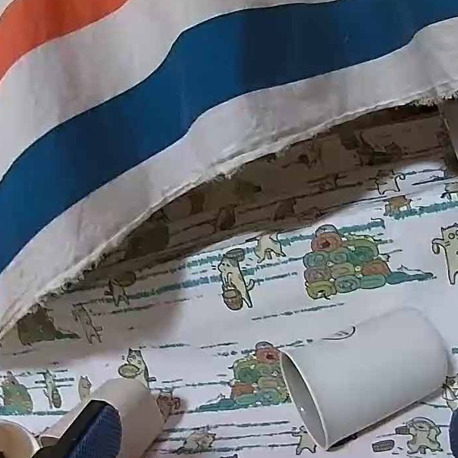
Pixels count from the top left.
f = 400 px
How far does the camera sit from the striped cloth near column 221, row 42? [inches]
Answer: It's 9.4 inches away.
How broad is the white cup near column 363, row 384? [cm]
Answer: Around 7.1 centimetres, I'd say.
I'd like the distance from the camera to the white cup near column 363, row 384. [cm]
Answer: About 26.3 centimetres.
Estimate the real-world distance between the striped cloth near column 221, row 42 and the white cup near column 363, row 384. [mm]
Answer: My estimate is 254 millimetres.
